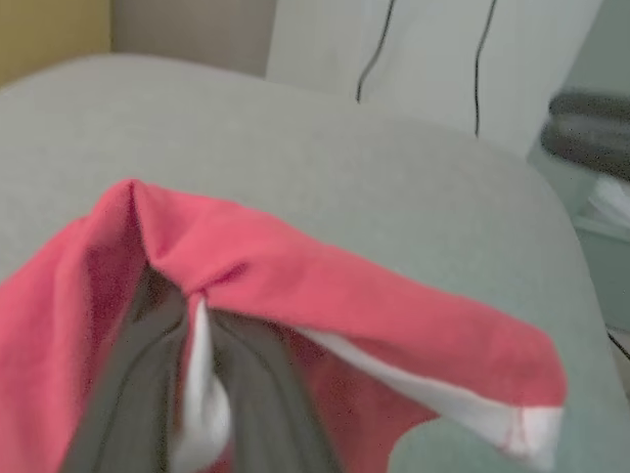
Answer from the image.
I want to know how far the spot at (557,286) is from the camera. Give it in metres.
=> approx. 0.315 metres
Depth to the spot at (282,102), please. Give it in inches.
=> approx. 16.6 inches
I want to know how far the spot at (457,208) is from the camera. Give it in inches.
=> approx. 13.9 inches
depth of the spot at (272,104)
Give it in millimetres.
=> approx. 413 millimetres
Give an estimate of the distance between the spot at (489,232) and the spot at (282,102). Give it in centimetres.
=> approx. 19.0 centimetres
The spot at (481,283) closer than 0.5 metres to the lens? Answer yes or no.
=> yes
